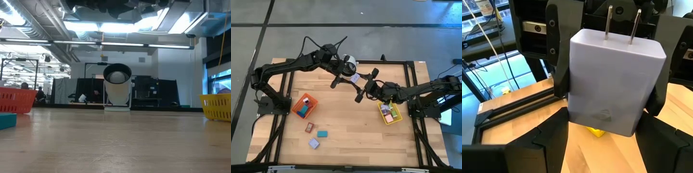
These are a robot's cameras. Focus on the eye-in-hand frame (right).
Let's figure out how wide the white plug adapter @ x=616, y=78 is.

About 1.8 inches

